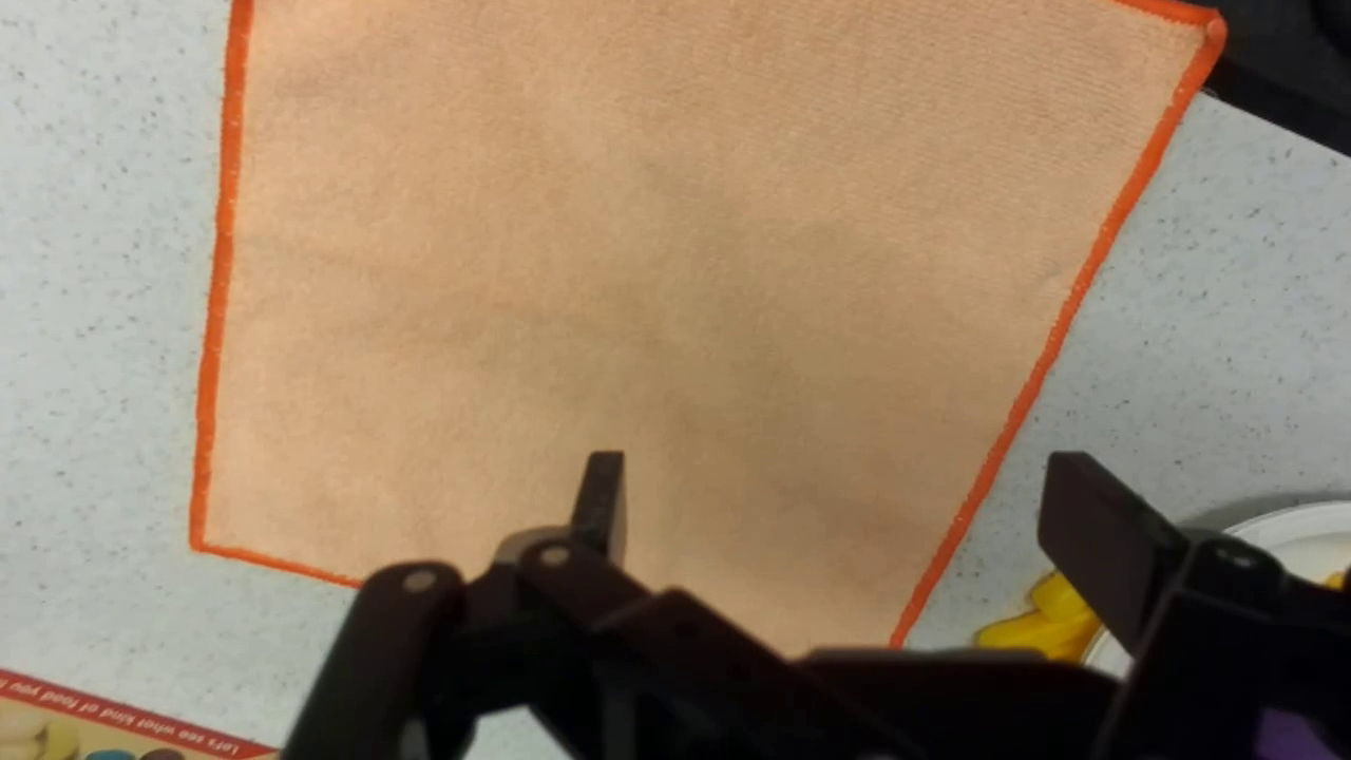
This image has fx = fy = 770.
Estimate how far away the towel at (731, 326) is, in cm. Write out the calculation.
True span ~ 29.3 cm
Edge pixels: (207, 326), (1068, 326)
Span in the image = 1068 - 207 = 861 px
Distance = focal length * true span / span in the image = 770 * 29.3 / 861 = 26.2 cm
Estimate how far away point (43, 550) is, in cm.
29.5
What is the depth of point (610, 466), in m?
0.15
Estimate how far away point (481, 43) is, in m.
0.23
